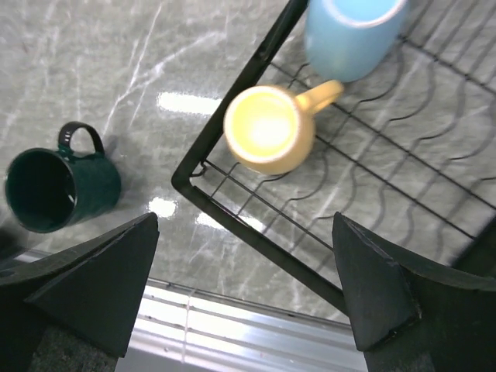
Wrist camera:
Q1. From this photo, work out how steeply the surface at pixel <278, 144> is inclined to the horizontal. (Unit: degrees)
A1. Approximately 13 degrees.

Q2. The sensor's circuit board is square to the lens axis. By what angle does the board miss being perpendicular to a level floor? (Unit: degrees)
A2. Approximately 78 degrees.

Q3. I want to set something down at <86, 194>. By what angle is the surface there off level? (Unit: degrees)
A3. Approximately 88 degrees.

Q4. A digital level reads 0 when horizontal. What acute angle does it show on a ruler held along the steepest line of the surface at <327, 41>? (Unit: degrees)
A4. Approximately 80 degrees.

